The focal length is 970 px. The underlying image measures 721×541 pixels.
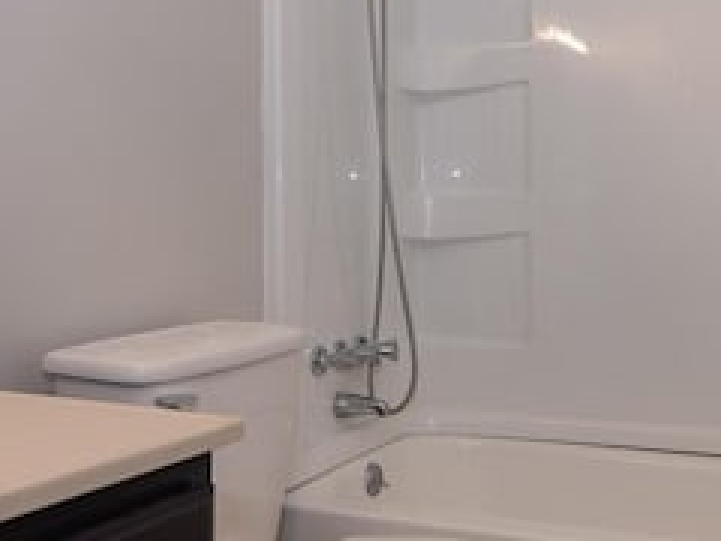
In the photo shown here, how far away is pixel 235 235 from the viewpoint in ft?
6.44

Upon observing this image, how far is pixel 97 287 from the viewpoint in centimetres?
159

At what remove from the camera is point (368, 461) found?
2344 millimetres

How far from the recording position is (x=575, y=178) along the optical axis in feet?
8.22

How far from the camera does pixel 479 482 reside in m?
2.54

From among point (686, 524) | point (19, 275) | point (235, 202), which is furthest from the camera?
point (686, 524)

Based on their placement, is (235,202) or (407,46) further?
(407,46)

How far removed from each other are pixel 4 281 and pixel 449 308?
1.48m

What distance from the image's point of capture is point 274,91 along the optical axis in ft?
6.70

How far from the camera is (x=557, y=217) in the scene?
2.54 meters

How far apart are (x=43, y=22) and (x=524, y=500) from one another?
5.46 ft

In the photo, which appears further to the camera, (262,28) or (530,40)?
(530,40)

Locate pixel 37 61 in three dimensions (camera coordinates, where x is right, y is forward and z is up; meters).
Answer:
(-0.49, 1.46, 0.32)

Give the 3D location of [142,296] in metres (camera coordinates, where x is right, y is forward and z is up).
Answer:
(-0.38, 1.70, -0.04)

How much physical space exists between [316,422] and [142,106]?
889 millimetres

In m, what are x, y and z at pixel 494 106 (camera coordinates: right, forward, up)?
(0.37, 2.62, 0.46)

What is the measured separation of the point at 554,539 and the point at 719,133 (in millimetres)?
1124

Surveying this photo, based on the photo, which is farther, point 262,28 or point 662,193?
point 662,193

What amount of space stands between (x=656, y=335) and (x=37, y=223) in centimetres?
158

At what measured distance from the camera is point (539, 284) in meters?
2.56

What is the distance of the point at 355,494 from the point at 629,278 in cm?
89

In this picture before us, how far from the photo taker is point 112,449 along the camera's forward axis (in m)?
0.86

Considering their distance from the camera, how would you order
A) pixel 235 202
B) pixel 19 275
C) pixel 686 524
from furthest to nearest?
pixel 686 524 > pixel 235 202 > pixel 19 275
